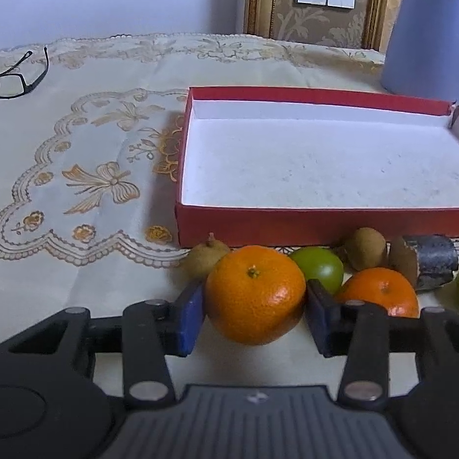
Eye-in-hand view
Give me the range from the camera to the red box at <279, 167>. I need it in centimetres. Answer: About 30.6 centimetres
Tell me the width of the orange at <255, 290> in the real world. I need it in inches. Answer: About 1.5 inches
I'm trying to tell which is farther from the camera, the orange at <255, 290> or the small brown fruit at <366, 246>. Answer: The small brown fruit
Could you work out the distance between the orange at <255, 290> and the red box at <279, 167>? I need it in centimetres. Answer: About 18.6 centimetres
